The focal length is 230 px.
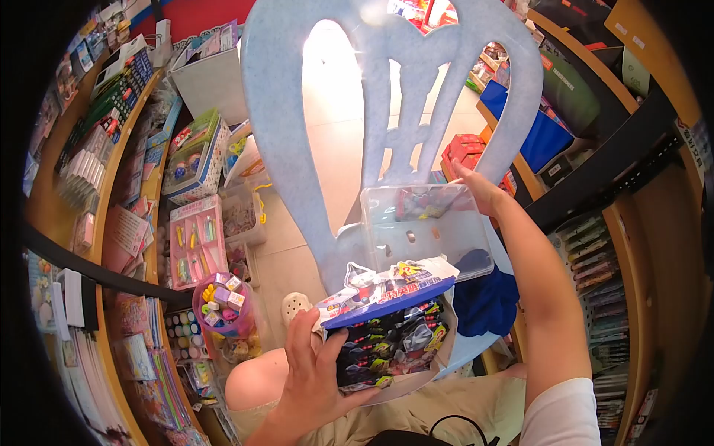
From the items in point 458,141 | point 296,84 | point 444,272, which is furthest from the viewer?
point 458,141

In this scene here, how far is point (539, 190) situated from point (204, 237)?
91.3 centimetres

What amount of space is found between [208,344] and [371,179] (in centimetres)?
66.2

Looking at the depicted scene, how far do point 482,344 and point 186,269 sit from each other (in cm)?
83.3

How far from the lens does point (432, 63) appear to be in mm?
246

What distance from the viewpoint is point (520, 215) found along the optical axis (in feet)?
0.923

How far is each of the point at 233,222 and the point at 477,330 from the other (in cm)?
84.7

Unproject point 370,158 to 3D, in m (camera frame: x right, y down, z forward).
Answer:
(-0.001, -0.102, 0.352)

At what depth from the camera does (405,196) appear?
44.1 centimetres

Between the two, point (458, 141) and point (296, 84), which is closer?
point (296, 84)

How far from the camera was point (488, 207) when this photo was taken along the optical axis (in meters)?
0.348

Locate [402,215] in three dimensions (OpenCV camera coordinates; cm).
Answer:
(6.4, -1.6, 45.3)

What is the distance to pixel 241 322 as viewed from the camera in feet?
1.594

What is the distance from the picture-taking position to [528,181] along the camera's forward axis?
0.380 metres

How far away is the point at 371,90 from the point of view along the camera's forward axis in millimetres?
250

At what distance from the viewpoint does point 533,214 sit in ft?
1.299

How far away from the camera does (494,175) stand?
1.348ft

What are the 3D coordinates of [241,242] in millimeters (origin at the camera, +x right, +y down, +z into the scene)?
(-440, 65, 687)

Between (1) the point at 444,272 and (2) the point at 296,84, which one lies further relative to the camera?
(1) the point at 444,272

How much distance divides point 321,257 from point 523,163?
17.01 inches

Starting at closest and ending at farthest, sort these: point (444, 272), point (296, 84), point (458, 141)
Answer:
point (296, 84)
point (444, 272)
point (458, 141)

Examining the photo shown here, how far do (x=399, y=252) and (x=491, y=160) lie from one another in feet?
0.854
